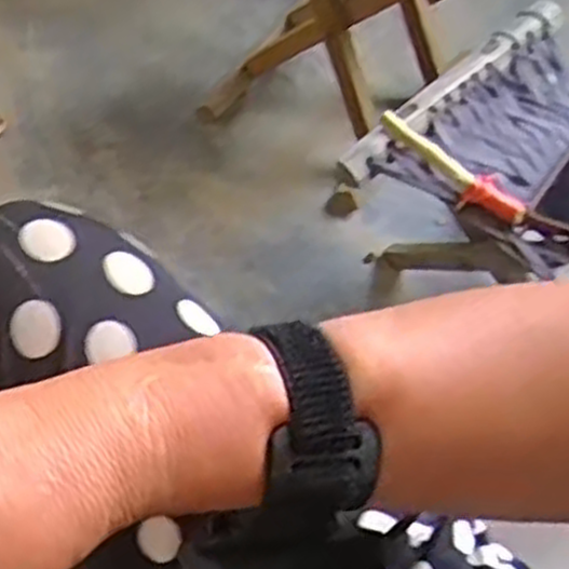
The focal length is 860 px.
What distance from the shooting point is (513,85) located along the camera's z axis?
0.93 metres

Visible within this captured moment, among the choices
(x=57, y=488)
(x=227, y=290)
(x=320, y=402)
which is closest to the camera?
(x=57, y=488)

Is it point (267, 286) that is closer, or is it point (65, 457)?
point (65, 457)

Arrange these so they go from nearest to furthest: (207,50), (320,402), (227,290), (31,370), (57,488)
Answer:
(57,488) → (320,402) → (31,370) → (227,290) → (207,50)

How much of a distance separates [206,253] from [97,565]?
709 mm

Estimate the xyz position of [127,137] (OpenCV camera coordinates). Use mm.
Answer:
(-206, -192, 1127)

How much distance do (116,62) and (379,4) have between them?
0.35 meters

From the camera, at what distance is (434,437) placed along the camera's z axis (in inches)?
10.66

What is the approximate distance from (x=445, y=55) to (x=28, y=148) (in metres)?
0.60

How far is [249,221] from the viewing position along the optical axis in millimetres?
1088

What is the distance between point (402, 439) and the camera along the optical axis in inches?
10.76

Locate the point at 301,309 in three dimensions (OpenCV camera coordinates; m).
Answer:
(0.019, 0.031, 1.050)

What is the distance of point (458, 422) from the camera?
0.877 ft

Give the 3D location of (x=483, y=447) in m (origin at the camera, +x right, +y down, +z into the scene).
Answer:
(0.060, 0.050, 0.273)

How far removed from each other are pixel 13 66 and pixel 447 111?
0.59 meters

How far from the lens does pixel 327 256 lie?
1.06 metres

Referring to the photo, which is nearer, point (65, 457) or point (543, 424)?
point (65, 457)

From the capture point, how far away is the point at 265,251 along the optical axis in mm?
1075

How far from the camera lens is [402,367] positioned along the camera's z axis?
0.884 feet

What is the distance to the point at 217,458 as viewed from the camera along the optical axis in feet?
0.83

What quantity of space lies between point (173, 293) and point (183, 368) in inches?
5.78

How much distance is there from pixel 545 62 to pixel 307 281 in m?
0.34

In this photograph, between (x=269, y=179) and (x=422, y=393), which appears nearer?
(x=422, y=393)
